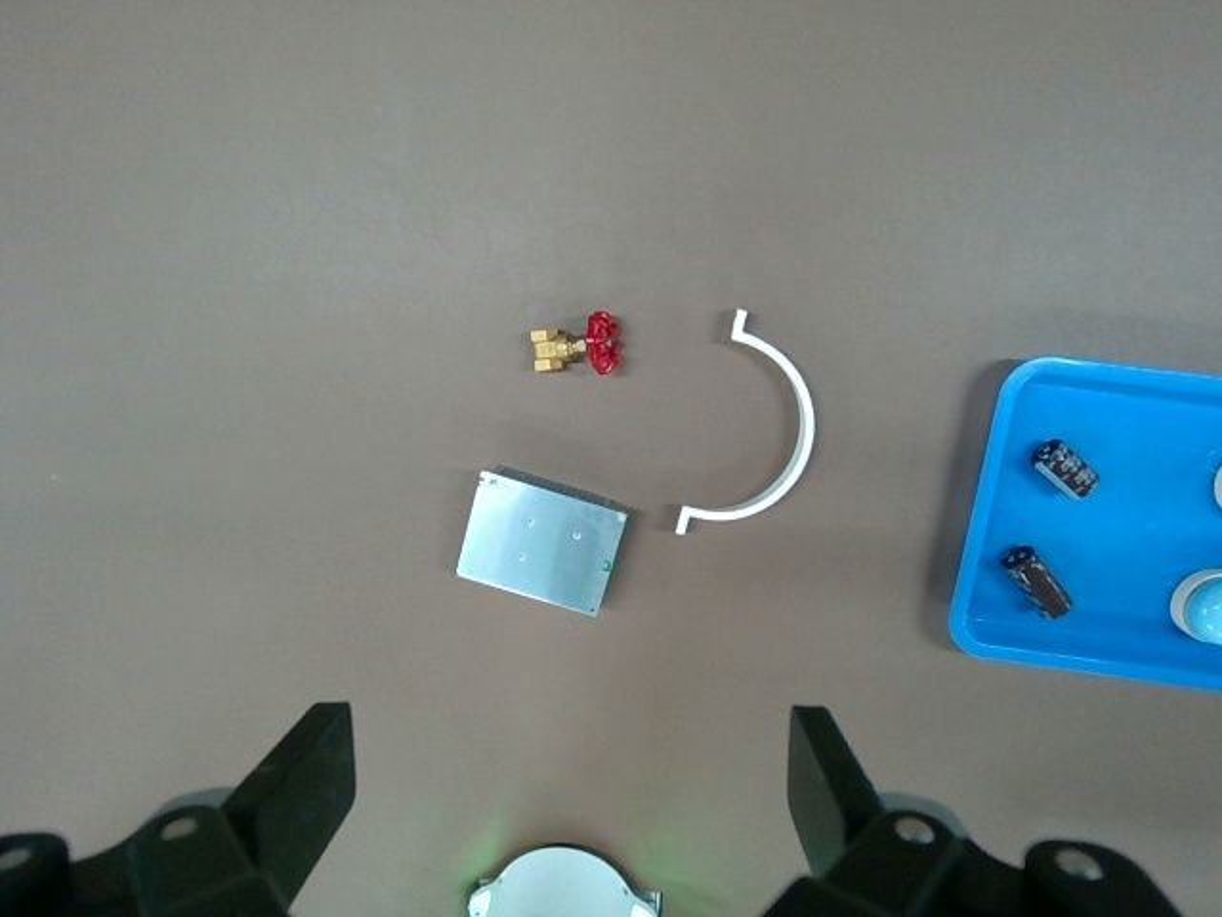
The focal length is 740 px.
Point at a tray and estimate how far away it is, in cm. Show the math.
Pixel: (1121, 545)
Opposite edges: (1082, 670), (1123, 367)
Span in the image = sqrt((1123 - 1082)**2 + (670 - 367)**2) = 306 px
Real span ~ 26.0 cm
Distance = focal length * real span / span in the image = 740 * 26.0 / 306 = 62.9 cm
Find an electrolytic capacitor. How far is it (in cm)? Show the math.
Pixel: (1028, 572)
Opposite edges: (1010, 549), (1063, 615)
Span in the image = sqrt((1063 - 1010)**2 + (615 - 549)**2) = 85 px
Real span ~ 7.0 cm
Distance = focal length * real span / span in the image = 740 * 7.0 / 85 = 60.9 cm
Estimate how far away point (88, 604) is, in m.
0.717
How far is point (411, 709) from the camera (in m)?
0.716
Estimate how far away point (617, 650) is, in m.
0.692
